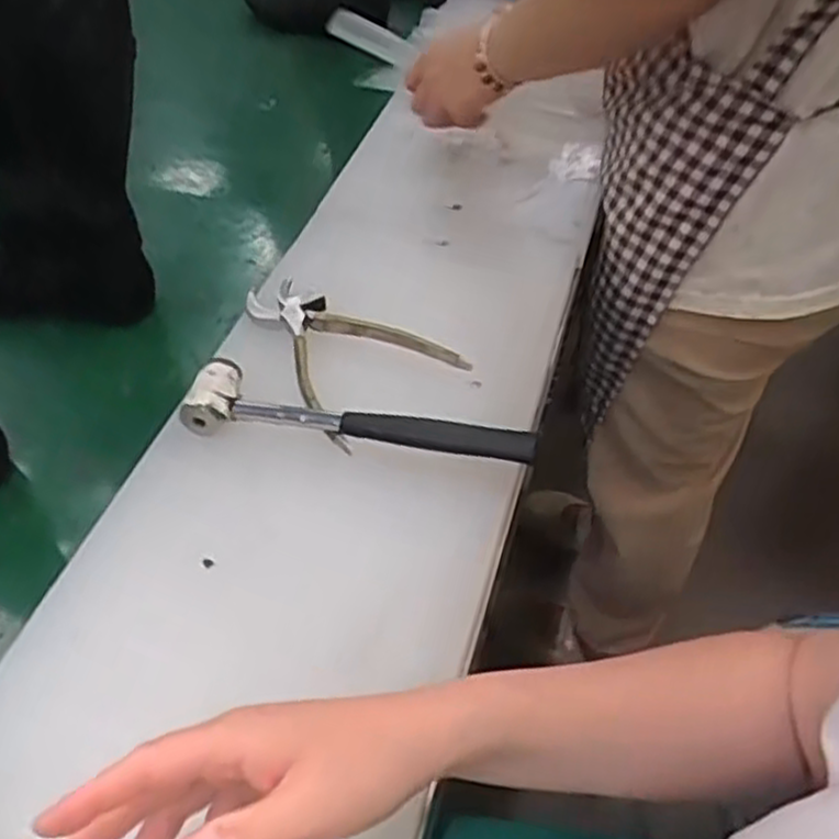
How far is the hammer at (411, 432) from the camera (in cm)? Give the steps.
Edge pixels: (180, 403), (536, 434)
Physical span across the view ≈ 24.2 cm
Span in pixels = √((536 - 180)² + (434 - 403)²) = 357 px
Focal length ≈ 850 px
Distance = focal length × physical span / span in pixels = 850 × 24.2 / 357 = 57.6 cm
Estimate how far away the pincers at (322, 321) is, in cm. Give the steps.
Edge pixels: (278, 288), (471, 371)
Physical span across the view ≈ 15.7 cm
Span in pixels = √((471 - 278)² + (371 - 288)²) = 210 px
Distance = focal length × physical span / span in pixels = 850 × 15.7 / 210 = 63.5 cm
